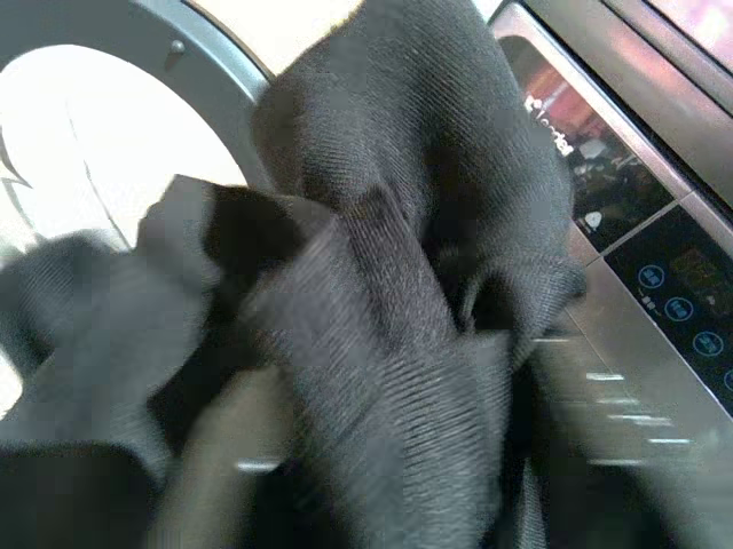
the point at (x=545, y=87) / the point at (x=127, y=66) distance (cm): 31.0
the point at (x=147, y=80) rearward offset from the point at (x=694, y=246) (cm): 9.3
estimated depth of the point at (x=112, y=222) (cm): 42.6
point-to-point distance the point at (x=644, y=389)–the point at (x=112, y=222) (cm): 45.7
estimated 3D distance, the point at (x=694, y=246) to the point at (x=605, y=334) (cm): 7.4
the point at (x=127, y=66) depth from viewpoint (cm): 34.3
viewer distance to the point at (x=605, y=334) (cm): 29.1
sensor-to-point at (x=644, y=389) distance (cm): 27.8
